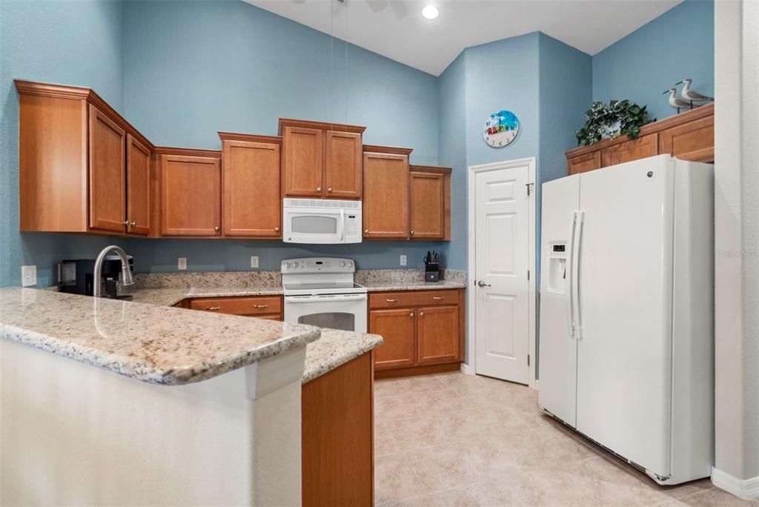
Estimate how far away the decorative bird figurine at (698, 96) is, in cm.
239.3
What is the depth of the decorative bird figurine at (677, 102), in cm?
251.0
